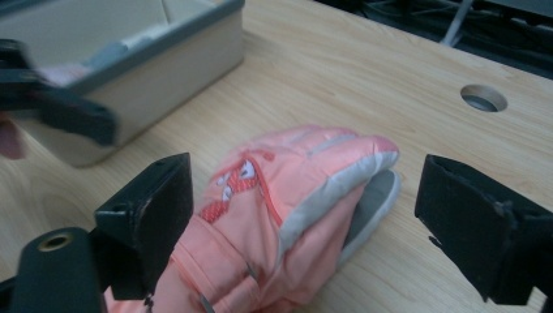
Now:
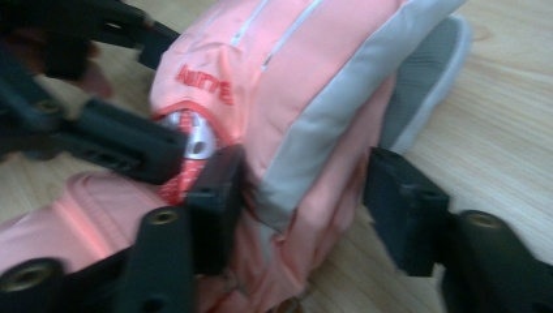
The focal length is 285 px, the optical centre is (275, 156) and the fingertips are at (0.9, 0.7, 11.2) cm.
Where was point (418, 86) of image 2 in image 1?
[372, 205]
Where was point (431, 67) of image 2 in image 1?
[379, 194]
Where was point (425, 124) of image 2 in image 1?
[375, 229]
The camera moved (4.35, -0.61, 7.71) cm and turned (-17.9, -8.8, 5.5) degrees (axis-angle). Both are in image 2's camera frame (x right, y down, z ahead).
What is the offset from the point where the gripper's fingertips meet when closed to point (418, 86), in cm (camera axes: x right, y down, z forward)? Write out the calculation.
Same point in image 1: (372, 205)
Lens distortion: small, but there's too little parallax to triangulate reliably
Estimated depth ≈ 12.5 cm
Right of the camera = (x − centre x) × depth / focal length = (418 − 275) × 12.5 / 285 = 6.3 cm
Down from the camera = (y − centre y) × depth / focal length = (86 − 156) × 12.5 / 285 = -3.1 cm
From the fingertips = (right, down, depth) − fingertips = (6.3, -3.1, 12.5) − (0.9, 0.7, 11.2) = (5.4, -3.8, 1.3) cm
Would closing now pinch that exact spot? no
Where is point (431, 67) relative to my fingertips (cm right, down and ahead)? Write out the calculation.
Same point in image 1: (379, 194)
Lens distortion: small, but there's too little parallax to triangulate reliably
Estimated depth ≈ 12.6 cm
Right of the camera = (x − centre x) × depth / focal length = (431 − 275) × 12.6 / 285 = 6.9 cm
Down from the camera = (y − centre y) × depth / focal length = (67 − 156) × 12.6 / 285 = -3.9 cm
From the fingertips = (right, down, depth) − fingertips = (6.9, -3.9, 12.6) − (0.9, 0.7, 11.2) = (6.0, -4.6, 1.4) cm
Would closing now pinch that exact spot? no
